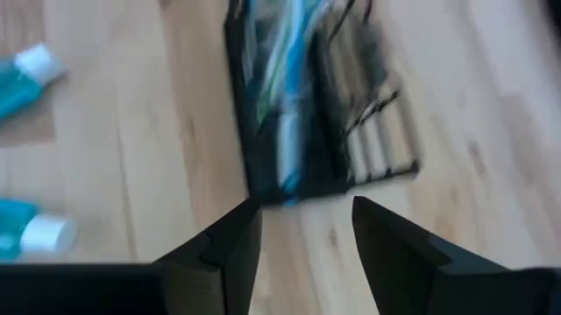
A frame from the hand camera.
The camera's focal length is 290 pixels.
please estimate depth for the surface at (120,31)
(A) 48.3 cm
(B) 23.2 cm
B
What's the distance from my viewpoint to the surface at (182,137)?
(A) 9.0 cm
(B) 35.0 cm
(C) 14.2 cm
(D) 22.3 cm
D
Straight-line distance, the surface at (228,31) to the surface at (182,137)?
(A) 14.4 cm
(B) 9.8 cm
B
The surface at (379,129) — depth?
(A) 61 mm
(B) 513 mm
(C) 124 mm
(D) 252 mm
D
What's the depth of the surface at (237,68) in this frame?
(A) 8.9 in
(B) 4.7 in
A
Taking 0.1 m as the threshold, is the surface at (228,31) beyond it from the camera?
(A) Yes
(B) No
A
